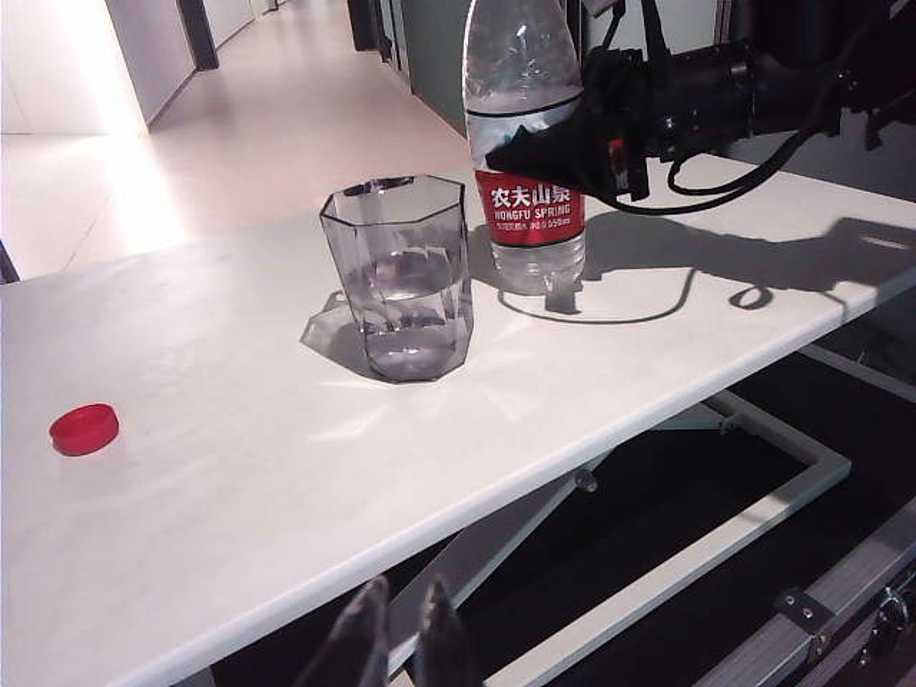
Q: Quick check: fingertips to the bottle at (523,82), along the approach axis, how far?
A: 34.9 cm
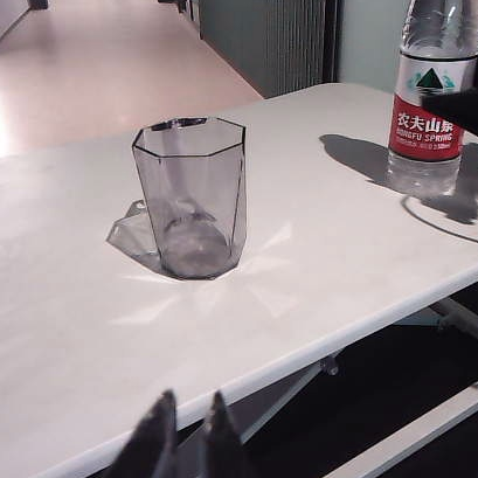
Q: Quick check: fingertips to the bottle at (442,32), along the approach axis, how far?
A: 38.3 cm
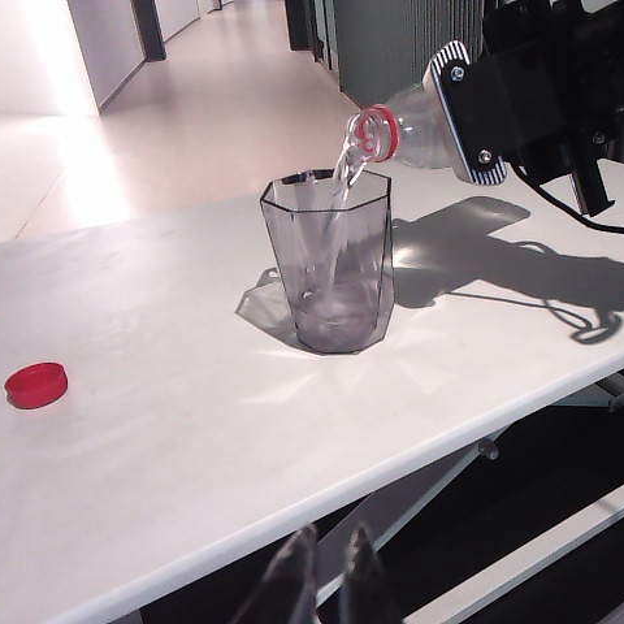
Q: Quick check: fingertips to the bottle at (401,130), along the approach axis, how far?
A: 29.8 cm
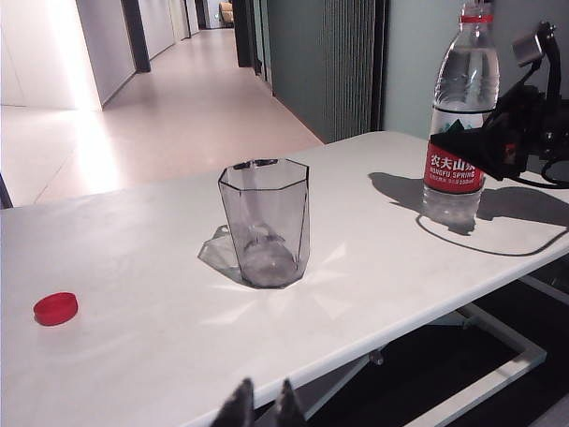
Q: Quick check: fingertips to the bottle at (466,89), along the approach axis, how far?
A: 38.3 cm
